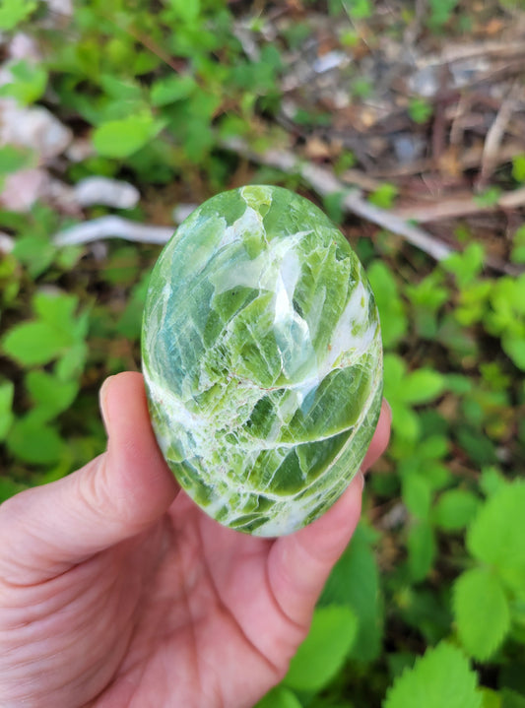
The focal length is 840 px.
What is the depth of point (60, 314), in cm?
22.5
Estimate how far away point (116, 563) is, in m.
0.200
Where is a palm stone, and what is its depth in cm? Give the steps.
Position in the image: (260, 360)
Opposite edges: (251, 186), (272, 535)
Apparent span = sqrt((272 - 251)^2 + (535 - 186)^2) = 350 px
Physical span: about 7.0 cm
Depth = focal length * physical span / apparent span = 840 * 7.0 / 350 = 16.8 cm
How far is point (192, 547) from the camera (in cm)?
21.8
